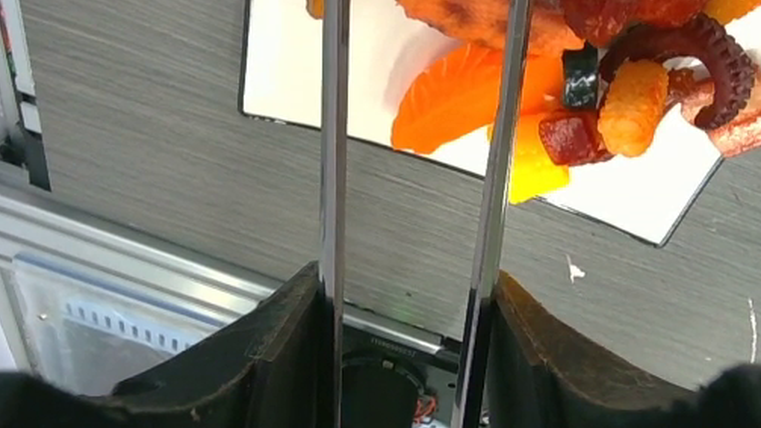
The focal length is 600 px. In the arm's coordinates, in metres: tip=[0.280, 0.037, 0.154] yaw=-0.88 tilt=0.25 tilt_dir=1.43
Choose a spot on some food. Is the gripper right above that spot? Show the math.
Food: at (631, 108)
Going straight down, the gripper lands at: (454, 74)
Error right in the image ≈ 0.062 m
Error up in the image ≈ 0.008 m, ignoring height (the point only appears below the landing spot because of the viewpoint)
Image right, in the arm's axes = (cos(yaw), sin(yaw)) = (cos(-0.88), sin(-0.88)) = (0.637, -0.771)
Image up, in the arm's axes = (-sin(yaw), cos(yaw)) = (0.771, 0.637)
Move = error right * image right + error up * image up = 0.062 * (0.637, -0.771) + 0.008 * (0.771, 0.637) = (0.046, -0.043) m
Goal = tip + move = (0.280, 0.037) + (0.046, -0.043) = (0.326, -0.006) m
Length of the move = sqrt(0.046^2 + (-0.043)^2) = 0.063 m
Lined up (within 0.02 m)? 0.063 >= 0.02, so no
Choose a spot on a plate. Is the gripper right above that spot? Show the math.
Plate: at (283, 70)
Going straight down, the gripper lands at: (454, 74)
Error right in the image ≈ -0.076 m
Error up in the image ≈ -0.012 m
Image right, in the arm's axes = (cos(yaw), sin(yaw)) = (cos(-0.88), sin(-0.88)) = (0.637, -0.771)
Image up, in the arm's axes = (-sin(yaw), cos(yaw)) = (0.771, 0.637)
Move = error right * image right + error up * image up = -0.076 * (0.637, -0.771) + (-0.012) * (0.771, 0.637) = (-0.058, 0.051) m
Goal = tip + move = (0.280, 0.037) + (-0.058, 0.051) = (0.222, 0.088) m
Length of the move = sqrt((-0.058)^2 + 0.051^2) = 0.077 m
Lined up (within 0.02 m)? 0.077 >= 0.02, so no
